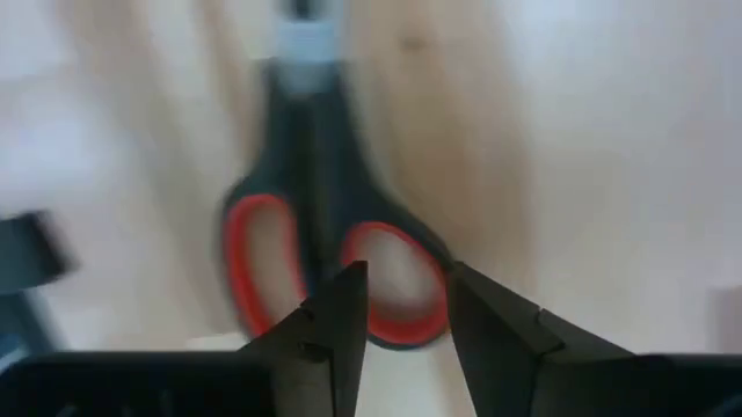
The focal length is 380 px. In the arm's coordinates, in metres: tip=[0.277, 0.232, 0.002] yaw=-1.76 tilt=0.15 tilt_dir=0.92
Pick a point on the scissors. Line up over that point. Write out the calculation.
Scissors: at (310, 180)
Where the gripper would land: (410, 257)
Error right in the image ~ -0.030 m
Error up in the image ~ 0.026 m
Image right, in the arm's axes = (cos(yaw), sin(yaw)) = (cos(-1.76), sin(-1.76)) = (-0.188, -0.982)
Image up, in the arm's axes = (-sin(yaw), cos(yaw)) = (0.982, -0.188)
Move = error right * image right + error up * image up = -0.030 * (-0.188, -0.982) + 0.026 * (0.982, -0.188) = (0.031, 0.025) m
Target = tip + move = (0.277, 0.232) + (0.031, 0.025) = (0.308, 0.257) m
Distance to move = sqrt(0.031**2 + 0.025**2) = 0.040 m
Lined up before moving (within 0.02 m)? 0.040 >= 0.02, so no
